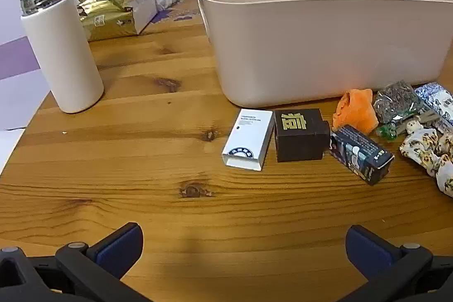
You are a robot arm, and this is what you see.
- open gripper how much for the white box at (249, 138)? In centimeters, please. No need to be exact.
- 4 centimeters.
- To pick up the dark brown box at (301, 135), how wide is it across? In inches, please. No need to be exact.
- 2 inches.
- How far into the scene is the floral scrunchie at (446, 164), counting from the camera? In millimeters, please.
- 224 millimeters.
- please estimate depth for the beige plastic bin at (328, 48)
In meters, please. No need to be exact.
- 0.26 meters.
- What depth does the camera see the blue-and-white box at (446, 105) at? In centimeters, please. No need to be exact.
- 27 centimeters.
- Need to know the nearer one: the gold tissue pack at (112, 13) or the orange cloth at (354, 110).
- The orange cloth.
